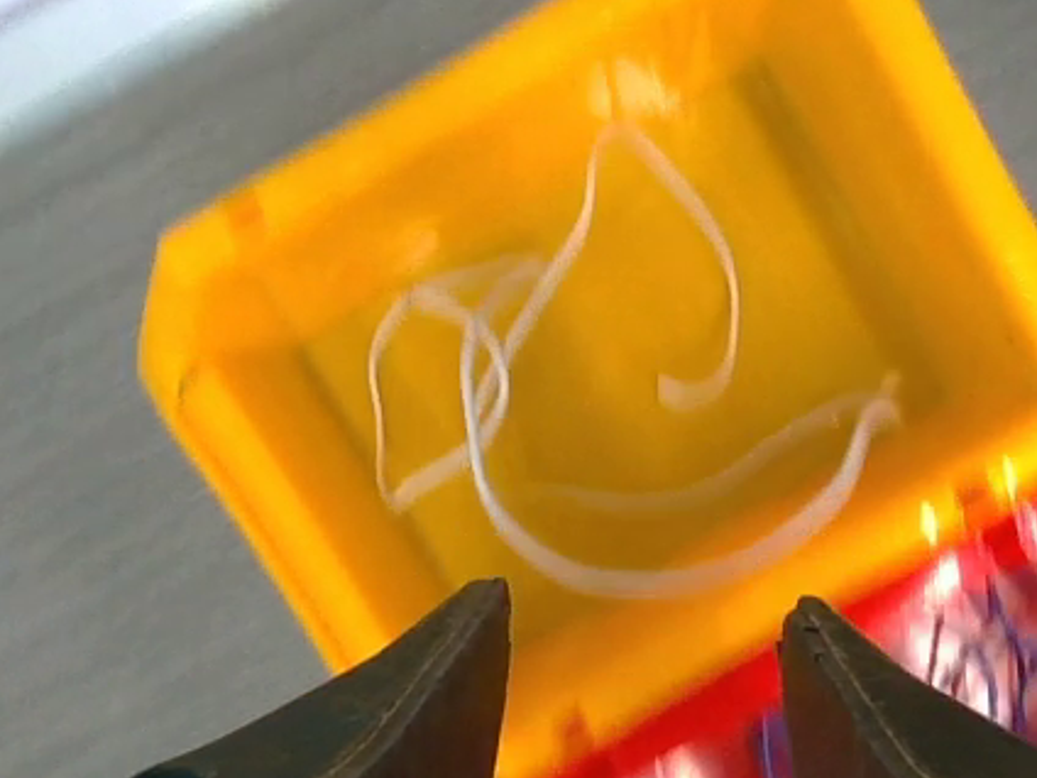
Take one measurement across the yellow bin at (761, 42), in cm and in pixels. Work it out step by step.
Real size ≈ 17.4 cm
Edges: (264, 561), (981, 131)
Size in pixels = √((981 − 264)² + (561 − 131)²) = 836 px
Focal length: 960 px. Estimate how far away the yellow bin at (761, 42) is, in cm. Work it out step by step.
Depth = focal length × real size ÷ size in pixels = 960 × 17.4 ÷ 836 = 20.0 cm
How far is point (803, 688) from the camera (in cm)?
12.7
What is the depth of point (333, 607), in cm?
21.8
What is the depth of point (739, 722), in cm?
18.2
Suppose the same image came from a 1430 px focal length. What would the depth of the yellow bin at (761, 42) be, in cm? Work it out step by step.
Depth = focal length × real size ÷ size in pixels = 1430 × 17.4 ÷ 836 = 29.8 cm
